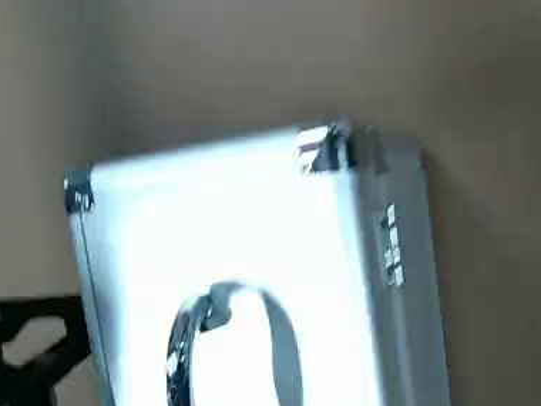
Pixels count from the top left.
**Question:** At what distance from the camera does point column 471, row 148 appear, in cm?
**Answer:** 35

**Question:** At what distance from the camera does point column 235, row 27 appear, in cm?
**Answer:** 42

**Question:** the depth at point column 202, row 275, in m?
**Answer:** 0.26

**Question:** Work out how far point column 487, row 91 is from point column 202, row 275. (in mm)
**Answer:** 217

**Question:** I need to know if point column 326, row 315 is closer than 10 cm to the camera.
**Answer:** no

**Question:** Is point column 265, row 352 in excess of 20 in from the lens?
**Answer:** no

